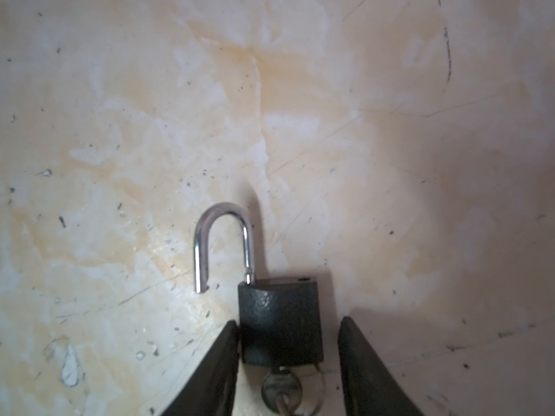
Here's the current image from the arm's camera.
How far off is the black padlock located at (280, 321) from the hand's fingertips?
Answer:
1.1cm
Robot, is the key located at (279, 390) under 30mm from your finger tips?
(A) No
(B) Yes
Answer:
(B)
